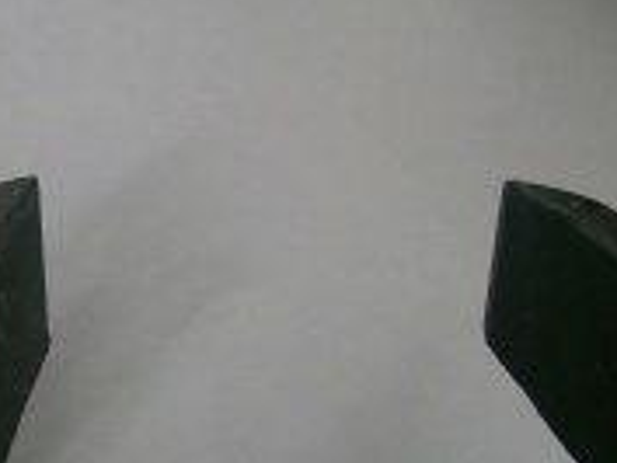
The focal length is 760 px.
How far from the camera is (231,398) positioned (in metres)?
0.14

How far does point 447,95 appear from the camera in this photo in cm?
21.5

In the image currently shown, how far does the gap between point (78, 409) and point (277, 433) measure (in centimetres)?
3.9

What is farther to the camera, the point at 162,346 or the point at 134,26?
the point at 134,26

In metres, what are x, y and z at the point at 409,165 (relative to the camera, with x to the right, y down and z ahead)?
(0.025, -0.017, 0.196)

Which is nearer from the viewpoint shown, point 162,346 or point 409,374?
point 162,346

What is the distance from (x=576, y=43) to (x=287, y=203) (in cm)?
13.6

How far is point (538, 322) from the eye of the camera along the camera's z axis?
0.10 meters

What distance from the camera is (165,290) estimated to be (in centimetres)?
14.7

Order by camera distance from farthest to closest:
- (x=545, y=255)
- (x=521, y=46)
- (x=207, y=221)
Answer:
(x=521, y=46)
(x=207, y=221)
(x=545, y=255)

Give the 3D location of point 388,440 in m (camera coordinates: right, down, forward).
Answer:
(0.016, 0.043, 0.159)

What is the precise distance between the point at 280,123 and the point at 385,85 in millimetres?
38

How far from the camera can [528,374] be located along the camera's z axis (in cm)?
10.1

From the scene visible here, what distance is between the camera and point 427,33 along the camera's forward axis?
0.22m

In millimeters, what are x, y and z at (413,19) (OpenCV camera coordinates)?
(29, -61, 222)

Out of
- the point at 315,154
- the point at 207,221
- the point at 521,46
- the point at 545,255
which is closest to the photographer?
the point at 545,255

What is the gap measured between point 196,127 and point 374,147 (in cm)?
4.8

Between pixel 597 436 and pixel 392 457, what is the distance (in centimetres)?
7.4

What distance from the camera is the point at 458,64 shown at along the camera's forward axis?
223 millimetres

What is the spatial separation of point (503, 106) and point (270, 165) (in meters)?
0.08

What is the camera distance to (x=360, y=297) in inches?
6.71

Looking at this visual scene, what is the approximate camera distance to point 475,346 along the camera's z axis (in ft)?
0.59

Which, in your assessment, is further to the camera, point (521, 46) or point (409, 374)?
point (521, 46)
